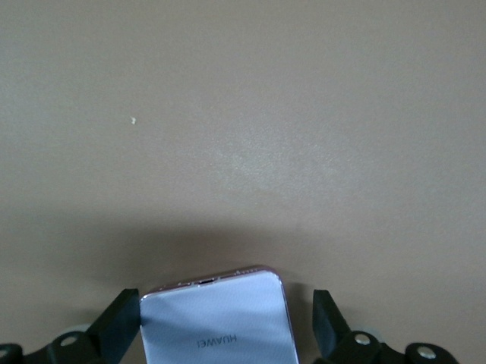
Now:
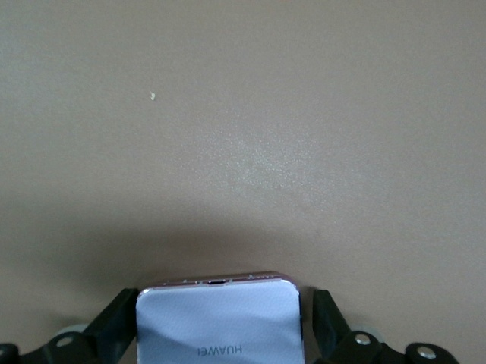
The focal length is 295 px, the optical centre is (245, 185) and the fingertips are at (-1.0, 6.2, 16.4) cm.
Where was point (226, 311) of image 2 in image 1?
[218, 305]
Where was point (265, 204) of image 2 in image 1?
[247, 206]
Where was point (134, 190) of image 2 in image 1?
[127, 207]
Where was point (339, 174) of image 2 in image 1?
[312, 171]
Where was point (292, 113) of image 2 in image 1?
[263, 120]
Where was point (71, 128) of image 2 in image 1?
[63, 158]
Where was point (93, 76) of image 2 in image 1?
[77, 108]
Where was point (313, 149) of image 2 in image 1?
[285, 150]
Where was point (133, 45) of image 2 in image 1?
[110, 76]
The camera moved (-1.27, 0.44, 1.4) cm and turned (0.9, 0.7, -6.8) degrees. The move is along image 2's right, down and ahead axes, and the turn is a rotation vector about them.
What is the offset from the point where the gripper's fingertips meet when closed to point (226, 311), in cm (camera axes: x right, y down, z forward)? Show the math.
In image 1: (218, 305)
Lens distortion: small
Corrected for the turn = (218, 305) rotated by (-0.9, -0.7, 6.8) degrees = (200, 306)
Shift in x = 200 − 226 = -26 px
Pixels from centre = 200 − 245 = -45 px
Depth = (focal length × move right − pixels from centre × move ahead) ÷ shift = (295 × (-1.27) − (-45) × 1.4) ÷ (-26) = (-374.65 − (-63)) ÷ (-26) = -311.65 ÷ (-26) = 12.0 cm
Right of the camera = (x − centre x) × depth ÷ focal length = (226 − 245) × 12.0 ÷ 295 = -0.8 cm
Down from the camera = (y − centre y) × depth ÷ focal length = (311 − 185) × 12.0 ÷ 295 = 5.1 cm
Offset = (right, down, depth) − fingertips = (-0.8, 5.1, 12.0) − (-1.0, 6.2, 16.4) = (0.2, -1.1, -4.4) cm
Is that point where the fingertips would close? maybe
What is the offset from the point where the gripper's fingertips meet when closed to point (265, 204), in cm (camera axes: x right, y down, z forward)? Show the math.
In image 1: (247, 206)
Lens distortion: small
Corrected for the turn = (247, 206) rotated by (-0.9, -0.7, 6.8) degrees = (241, 211)
Shift in x = 241 − 265 = -24 px
Pixels from centre = 241 − 245 = -4 px
Depth = (focal length × move right − pixels from centre × move ahead) ÷ shift = (295 × (-1.27) − (-4) × 1.4) ÷ (-24) = (-374.65 − (-5.6)) ÷ (-24) = -369.05 ÷ (-24) = 15.4 cm
Right of the camera = (x − centre x) × depth ÷ focal length = (265 − 245) × 15.4 ÷ 295 = 1.0 cm
Down from the camera = (y − centre y) × depth ÷ focal length = (204 − 185) × 15.4 ÷ 295 = 1.0 cm
Offset = (right, down, depth) − fingertips = (1.0, 1.0, 15.4) − (-1.0, 6.2, 16.4) = (2.0, -5.2, -1.0) cm
Is that point where the fingertips would close? no
